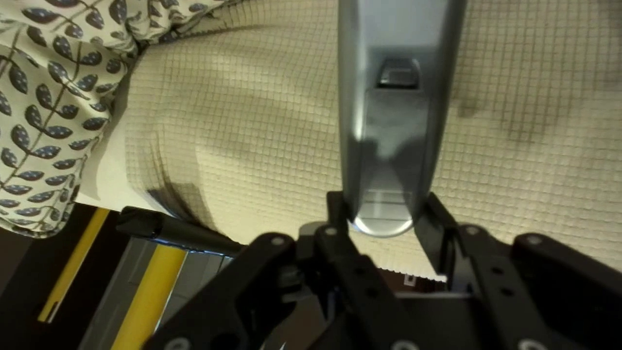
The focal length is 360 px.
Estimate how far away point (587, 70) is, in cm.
24.3
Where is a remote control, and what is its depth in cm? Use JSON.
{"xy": [396, 116], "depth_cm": 12.4}
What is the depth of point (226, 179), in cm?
31.9
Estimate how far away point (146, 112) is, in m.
0.323
